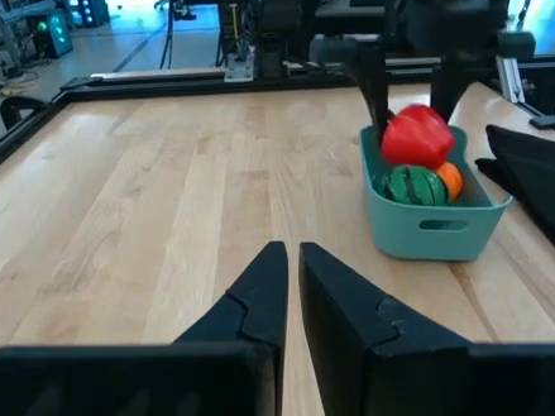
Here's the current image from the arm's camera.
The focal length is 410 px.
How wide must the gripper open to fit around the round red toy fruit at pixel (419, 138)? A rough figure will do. 55 millimeters
